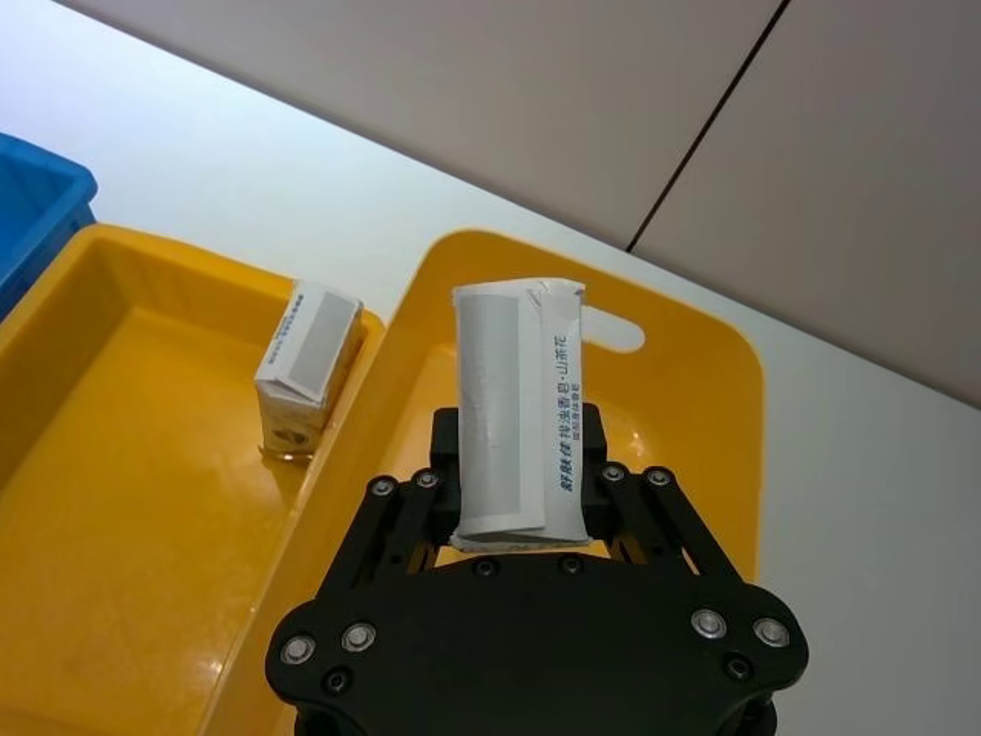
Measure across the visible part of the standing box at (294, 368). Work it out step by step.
Actual size ≈ 3.8 cm
Edges: (264, 356), (341, 387)
Apparent size = √((341 - 264)² + (387 - 356)²) = 83 px
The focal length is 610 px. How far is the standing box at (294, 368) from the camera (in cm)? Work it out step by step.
Distance from the camera = focal length · actual size / apparent size = 610 · 3.8 / 83 = 27.9 cm
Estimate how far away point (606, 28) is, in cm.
34.9
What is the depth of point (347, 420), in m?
0.266
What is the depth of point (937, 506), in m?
0.453
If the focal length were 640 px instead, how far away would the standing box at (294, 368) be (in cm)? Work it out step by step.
Distance from the camera = focal length · actual size / apparent size = 640 · 3.8 / 83 = 29.3 cm
